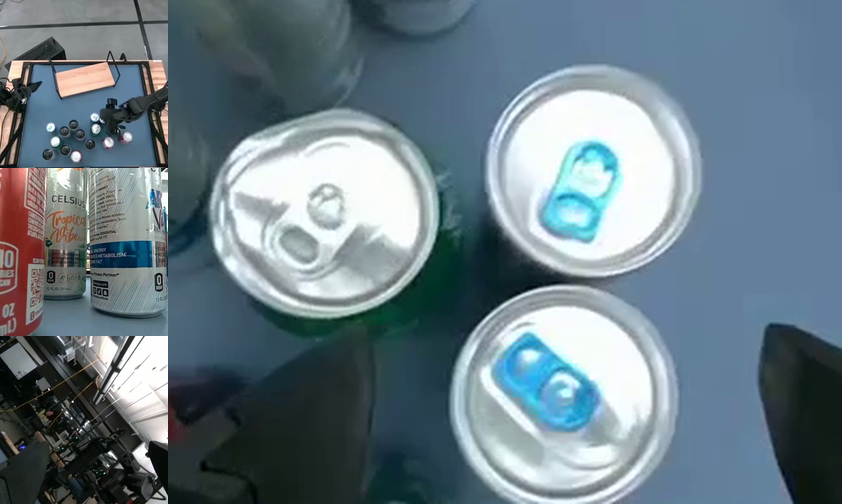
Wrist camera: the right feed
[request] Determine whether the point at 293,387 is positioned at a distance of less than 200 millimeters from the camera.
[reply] yes
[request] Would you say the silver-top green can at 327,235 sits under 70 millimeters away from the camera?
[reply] no
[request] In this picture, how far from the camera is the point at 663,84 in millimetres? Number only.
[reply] 308
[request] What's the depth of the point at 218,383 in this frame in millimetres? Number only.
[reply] 265
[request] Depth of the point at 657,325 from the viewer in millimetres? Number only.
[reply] 291
